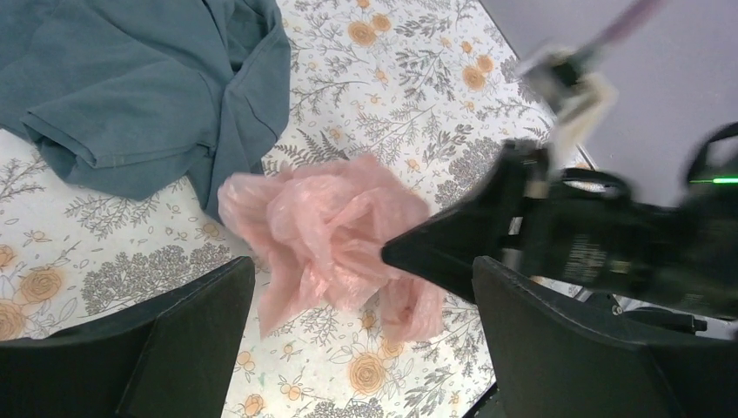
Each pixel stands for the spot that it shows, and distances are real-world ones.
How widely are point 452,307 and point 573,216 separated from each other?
273 mm

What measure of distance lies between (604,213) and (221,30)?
40.5 cm

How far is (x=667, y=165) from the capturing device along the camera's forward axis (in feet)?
1.939

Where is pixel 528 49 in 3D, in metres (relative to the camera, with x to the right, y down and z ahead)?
(0.267, -0.277, 0.627)

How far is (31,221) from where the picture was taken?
0.327 metres

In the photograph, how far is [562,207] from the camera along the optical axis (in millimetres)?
203

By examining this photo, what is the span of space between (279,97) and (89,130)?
0.186 meters

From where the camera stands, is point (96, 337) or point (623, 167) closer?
point (96, 337)

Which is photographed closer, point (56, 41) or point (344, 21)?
point (56, 41)

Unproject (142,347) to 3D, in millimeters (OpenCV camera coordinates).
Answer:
(-47, 28, 76)

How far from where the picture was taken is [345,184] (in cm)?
29.9

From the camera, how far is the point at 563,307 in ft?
0.298

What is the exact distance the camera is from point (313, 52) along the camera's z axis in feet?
1.566

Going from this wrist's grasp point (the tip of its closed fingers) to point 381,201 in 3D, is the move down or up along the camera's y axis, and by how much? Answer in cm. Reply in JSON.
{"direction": "up", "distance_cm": 2.8}

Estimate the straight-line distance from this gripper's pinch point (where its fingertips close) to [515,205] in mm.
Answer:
105

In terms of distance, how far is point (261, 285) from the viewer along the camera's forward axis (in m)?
0.381

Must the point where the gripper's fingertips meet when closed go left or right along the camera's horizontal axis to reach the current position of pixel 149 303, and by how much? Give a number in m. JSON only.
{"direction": "left", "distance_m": 0.055}

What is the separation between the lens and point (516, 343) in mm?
107

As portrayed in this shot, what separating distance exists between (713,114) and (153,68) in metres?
0.704

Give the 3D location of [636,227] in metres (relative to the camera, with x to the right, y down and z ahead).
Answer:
(0.141, 0.008, 0.196)

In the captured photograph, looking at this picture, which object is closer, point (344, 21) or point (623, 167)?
point (344, 21)

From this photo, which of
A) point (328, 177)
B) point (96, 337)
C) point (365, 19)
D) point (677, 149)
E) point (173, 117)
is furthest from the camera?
point (677, 149)

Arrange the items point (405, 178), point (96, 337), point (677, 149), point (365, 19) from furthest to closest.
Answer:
point (677, 149) → point (365, 19) → point (405, 178) → point (96, 337)

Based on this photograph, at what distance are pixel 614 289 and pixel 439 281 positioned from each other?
102 millimetres

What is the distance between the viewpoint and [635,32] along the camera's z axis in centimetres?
53.6

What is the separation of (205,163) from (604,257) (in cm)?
34.9

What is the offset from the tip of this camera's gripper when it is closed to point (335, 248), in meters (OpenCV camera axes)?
(-0.026, 0.010, 0.151)
